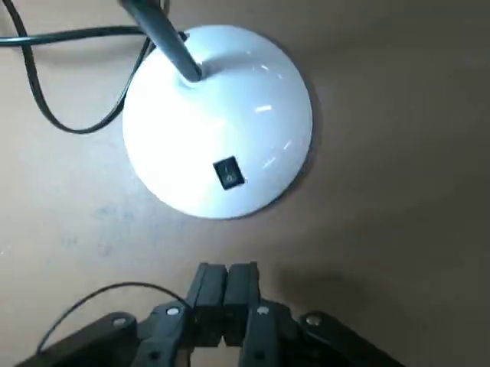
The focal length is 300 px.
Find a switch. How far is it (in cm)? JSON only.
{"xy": [228, 173], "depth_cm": 19.9}
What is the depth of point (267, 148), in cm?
20.3
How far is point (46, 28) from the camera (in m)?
0.224
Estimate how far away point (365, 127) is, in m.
0.215
